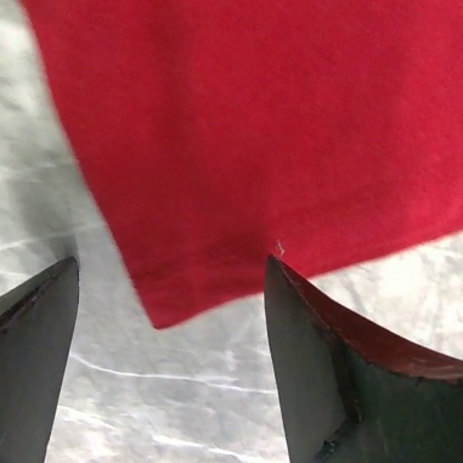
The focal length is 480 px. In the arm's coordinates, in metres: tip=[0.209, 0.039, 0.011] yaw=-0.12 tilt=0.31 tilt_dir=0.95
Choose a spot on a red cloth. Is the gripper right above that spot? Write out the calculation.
Red cloth: at (334, 92)
Where the gripper would land: (167, 257)
Gap right in the image ~ 0.046 m
Gap up in the image ~ 0.053 m
Image right, in the arm's axes = (cos(yaw), sin(yaw)) = (cos(-0.12), sin(-0.12)) = (0.993, -0.120)
Image up, in the arm's axes = (-sin(yaw), cos(yaw)) = (0.120, 0.993)
Move = gap right * image right + gap up * image up = 0.046 * (0.993, -0.120) + 0.053 * (0.120, 0.993) = (0.052, 0.047) m
Target = tip + move = (0.209, 0.039) + (0.052, 0.047) = (0.261, 0.086) m
Distance to move = sqrt(0.052**2 + 0.047**2) = 0.070 m
Lined up (within 0.02 m)? 0.070 >= 0.02, so no
